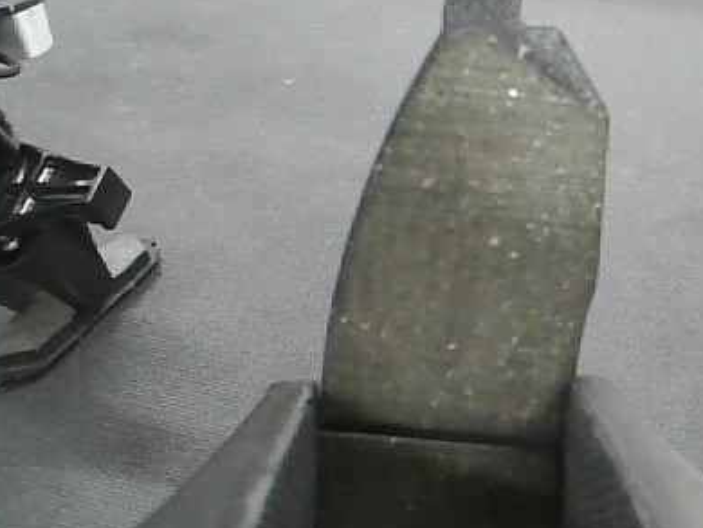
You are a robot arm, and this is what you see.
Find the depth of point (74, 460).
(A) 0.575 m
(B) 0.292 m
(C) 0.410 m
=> (C)
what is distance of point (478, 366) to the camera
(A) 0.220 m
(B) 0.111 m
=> (B)
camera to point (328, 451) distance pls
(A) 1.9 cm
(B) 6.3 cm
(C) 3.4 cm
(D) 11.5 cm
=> (D)
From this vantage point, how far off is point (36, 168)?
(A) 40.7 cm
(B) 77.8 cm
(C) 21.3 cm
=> (A)
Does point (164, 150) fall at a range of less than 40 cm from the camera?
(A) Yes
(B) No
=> (B)
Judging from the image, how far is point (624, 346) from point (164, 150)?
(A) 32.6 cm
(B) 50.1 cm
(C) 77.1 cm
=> (A)
